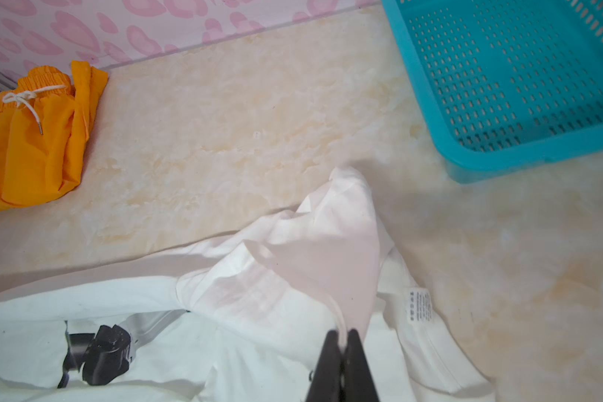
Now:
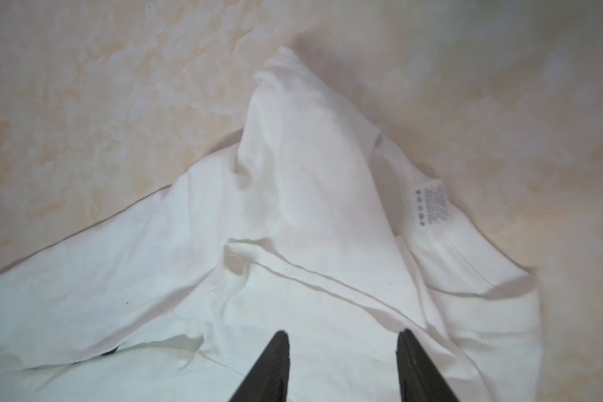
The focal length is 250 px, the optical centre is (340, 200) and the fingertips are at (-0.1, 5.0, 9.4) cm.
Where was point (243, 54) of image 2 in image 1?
[309, 176]
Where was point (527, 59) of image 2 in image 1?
[489, 227]
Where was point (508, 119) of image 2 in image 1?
[476, 261]
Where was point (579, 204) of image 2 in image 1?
[524, 333]
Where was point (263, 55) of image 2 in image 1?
[322, 180]
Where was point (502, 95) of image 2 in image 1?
[473, 244]
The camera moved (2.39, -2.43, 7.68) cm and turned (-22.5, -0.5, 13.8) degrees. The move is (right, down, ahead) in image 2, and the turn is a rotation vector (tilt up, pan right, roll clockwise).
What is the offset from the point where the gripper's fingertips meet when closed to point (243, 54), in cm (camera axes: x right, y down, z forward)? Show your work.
Same point in image 1: (309, 176)
Lens distortion: small
Corrected for the turn = (309, 176) rotated by (22.5, 0.5, -13.8) degrees = (289, 78)
Parallax in x = 289 − 243 = 46 px
Pixels from centre = 289 − 340 = -51 px
Depth = (focal length × move right − pixels from centre × move ahead) ÷ parallax = (250 × 2.39 − (-51) × 7.68) ÷ 46 = (597.5 − (-391.68)) ÷ 46 = 989.18 ÷ 46 = 21.5 cm
Right of the camera ≈ -8.3 cm
Down from the camera ≈ -11.8 cm
Offset = (right, down, depth) − fingertips = (-8.3, -11.8, 21.5) − (-0.1, 5.0, 9.4) = (-8.2, -16.8, 12.1) cm
Between the fingers? no
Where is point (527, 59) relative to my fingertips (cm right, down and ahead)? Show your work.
Same point in image 1: (489, 227)
Lens distortion: small
Corrected for the turn = (489, 227) rotated by (22.5, 0.5, -13.8) degrees = (492, 87)
Parallax in x = 492 − 527 = -35 px
Pixels from centre = 492 − 340 = 152 px
Depth = (focal length × move right − pixels from centre × move ahead) ÷ parallax = (250 × 2.39 − 152 × 7.68) ÷ (-35) = (597.5 − 1167.36) ÷ (-35) = -569.86 ÷ (-35) = 16.3 cm
Right of the camera ≈ 12.2 cm
Down from the camera ≈ -8.7 cm
Offset = (right, down, depth) − fingertips = (12.2, -8.7, 16.3) − (-0.1, 5.0, 9.4) = (12.3, -13.7, 6.9) cm
Between the fingers? no
